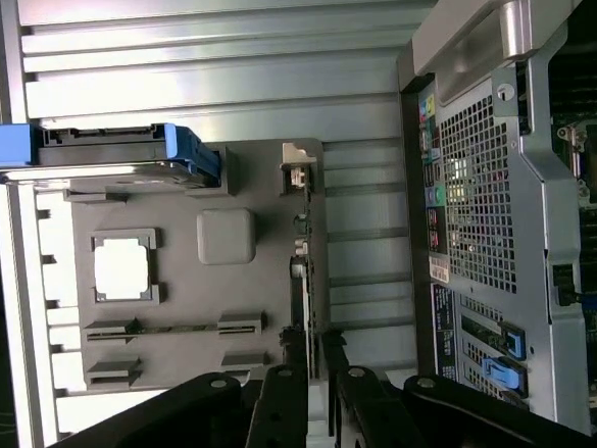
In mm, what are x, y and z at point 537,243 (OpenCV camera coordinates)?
(116, 9, 196)

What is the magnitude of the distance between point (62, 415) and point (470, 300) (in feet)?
1.19

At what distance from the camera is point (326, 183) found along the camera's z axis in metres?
0.35

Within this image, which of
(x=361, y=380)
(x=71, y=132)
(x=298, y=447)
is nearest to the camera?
(x=298, y=447)

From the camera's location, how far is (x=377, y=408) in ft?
0.29

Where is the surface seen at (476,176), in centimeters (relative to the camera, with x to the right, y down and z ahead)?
(11.0, -3.0, 25.1)

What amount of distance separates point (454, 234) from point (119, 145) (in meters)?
0.23

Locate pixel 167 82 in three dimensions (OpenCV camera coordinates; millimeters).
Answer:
(-115, -125, 350)

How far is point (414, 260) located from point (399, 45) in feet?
0.61

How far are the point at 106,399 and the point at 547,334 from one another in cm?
35.2

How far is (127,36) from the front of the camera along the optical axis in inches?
13.71

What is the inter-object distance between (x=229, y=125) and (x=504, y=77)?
223 mm

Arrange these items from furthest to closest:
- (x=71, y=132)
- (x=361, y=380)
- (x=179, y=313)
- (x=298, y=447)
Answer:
(x=179, y=313) > (x=71, y=132) > (x=361, y=380) > (x=298, y=447)

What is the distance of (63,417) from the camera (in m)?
0.35

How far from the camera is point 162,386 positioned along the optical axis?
345mm

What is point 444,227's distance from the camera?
30.6 centimetres

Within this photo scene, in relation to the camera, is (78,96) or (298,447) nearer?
(298,447)

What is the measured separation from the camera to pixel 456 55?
26.7 cm

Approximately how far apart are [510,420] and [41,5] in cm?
44.5

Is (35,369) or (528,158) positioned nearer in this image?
(528,158)

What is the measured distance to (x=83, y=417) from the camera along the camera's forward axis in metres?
0.36

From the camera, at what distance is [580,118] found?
1.119 ft
